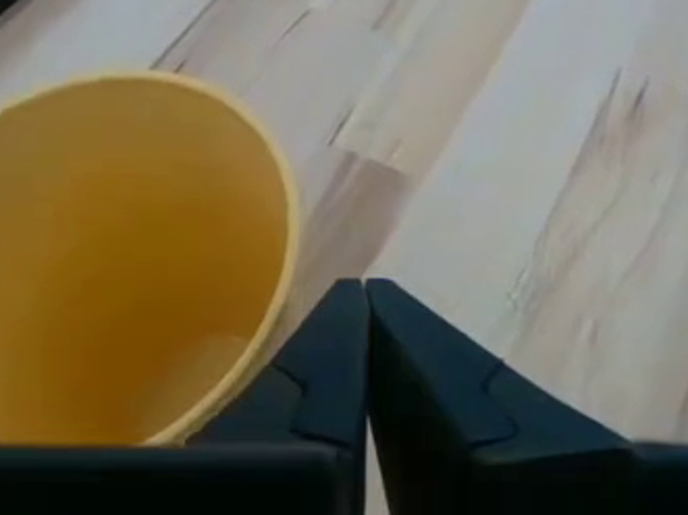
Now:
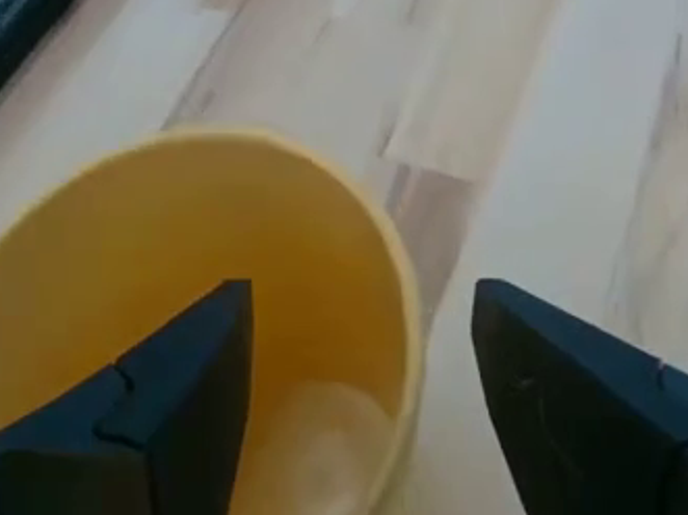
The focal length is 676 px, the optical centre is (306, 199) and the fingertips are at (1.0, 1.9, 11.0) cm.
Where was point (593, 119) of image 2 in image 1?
[527, 137]
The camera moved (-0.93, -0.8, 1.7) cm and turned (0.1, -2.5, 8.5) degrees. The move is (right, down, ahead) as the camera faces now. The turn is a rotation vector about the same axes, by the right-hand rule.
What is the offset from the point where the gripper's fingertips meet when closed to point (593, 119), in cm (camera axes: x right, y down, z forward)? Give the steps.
Same point in image 1: (527, 137)
Lens distortion: small
With the camera's turn undone = (527, 137) rotated by (-0.1, 2.5, -8.5) degrees = (548, 103)
Parallax in x = 548 − 593 = -45 px
Pixels from centre = 548 − 306 = 242 px
Depth = (focal length × move right − pixels from centre × move ahead) / parallax = (676 × (-0.93) − 242 × 1.7) / (-45) = (-628.68 − 411.4) / (-45) = -1040.08 / (-45) = 23.1 cm
Right of the camera = (x − centre x) × depth / focal length = (593 − 306) × 23.1 / 676 = 9.8 cm
Down from the camera = (y − centre y) × depth / focal length = (119 − 199) × 23.1 / 676 = -2.7 cm
From the fingertips = (right, down, depth) − fingertips = (9.8, -2.7, 23.1) − (1.0, 1.9, 11.0) = (8.8, -4.6, 12.1) cm
Between the fingers? no
